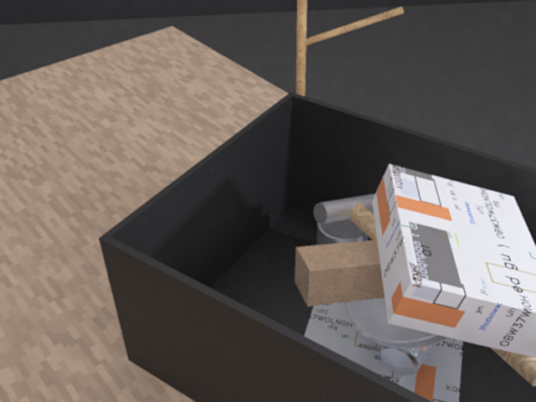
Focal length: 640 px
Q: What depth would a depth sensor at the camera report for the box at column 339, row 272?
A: 733mm.
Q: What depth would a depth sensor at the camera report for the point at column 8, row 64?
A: 2949mm.
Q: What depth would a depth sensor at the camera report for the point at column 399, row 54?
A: 2957mm.
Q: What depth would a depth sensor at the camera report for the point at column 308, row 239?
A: 1042mm.
